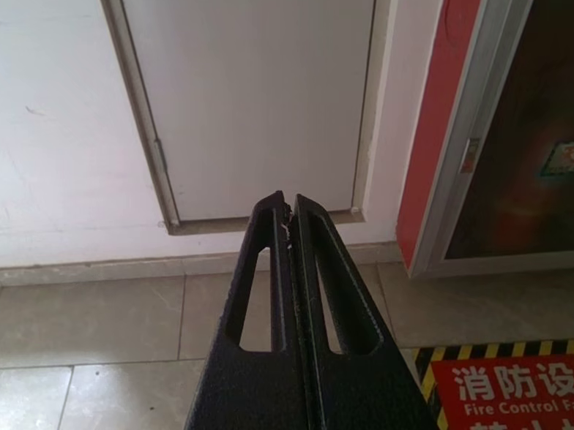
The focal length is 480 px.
- How far off is the point at (492,393) from whoever took this picture?
- roughly 1.24 m
- Depth of the point at (290,106) from the viewer?
- roughly 1.15 m
- Work out how far the point at (258,147) is from the camera's viewpoint.
- roughly 1.23 m
- How far is the point at (565,249) from where the picture was taken?
- roughly 1.28 m
